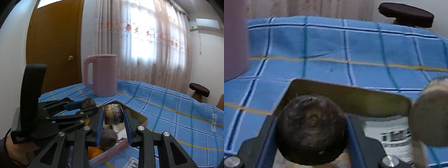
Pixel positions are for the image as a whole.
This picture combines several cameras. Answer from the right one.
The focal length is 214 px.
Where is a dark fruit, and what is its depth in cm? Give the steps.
Position in the image: (311, 130)
Opposite edges: (312, 94), (312, 166)
Apparent size = 166 - 94 = 72 px
Physical size ≈ 3.8 cm
Depth = focal length · physical size / apparent size = 214 · 3.8 / 72 = 11.3 cm
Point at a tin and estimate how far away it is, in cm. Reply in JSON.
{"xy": [349, 97], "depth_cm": 25.7}
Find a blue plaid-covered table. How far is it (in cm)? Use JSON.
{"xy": [353, 52], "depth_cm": 41.1}
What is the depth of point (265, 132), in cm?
9.9
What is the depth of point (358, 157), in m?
0.083
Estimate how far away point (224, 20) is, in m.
0.298
